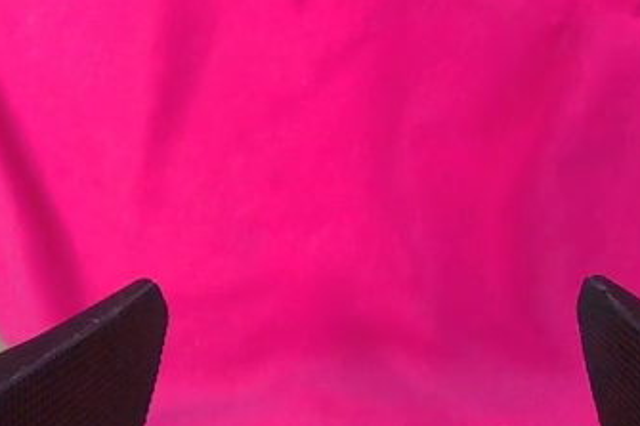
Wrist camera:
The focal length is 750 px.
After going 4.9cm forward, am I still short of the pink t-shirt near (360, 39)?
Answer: yes
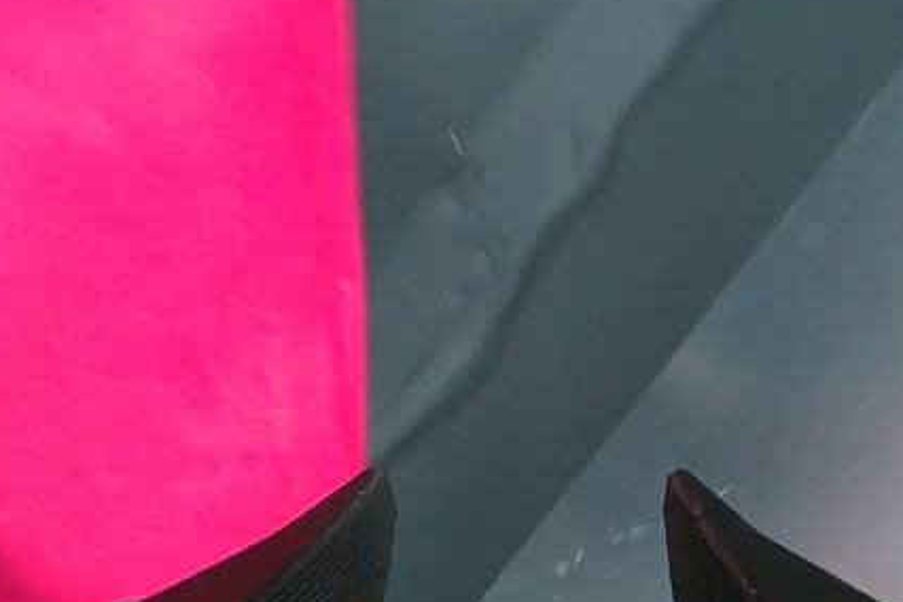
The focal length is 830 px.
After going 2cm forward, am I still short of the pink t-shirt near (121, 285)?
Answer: yes
